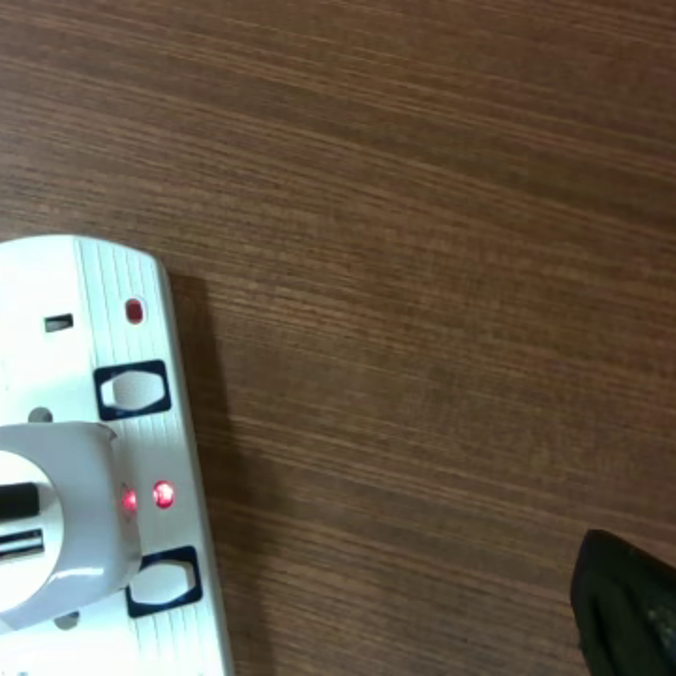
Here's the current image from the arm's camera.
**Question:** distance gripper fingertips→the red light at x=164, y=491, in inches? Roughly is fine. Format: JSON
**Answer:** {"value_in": 3}

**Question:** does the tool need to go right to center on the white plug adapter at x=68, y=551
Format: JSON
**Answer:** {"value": false}

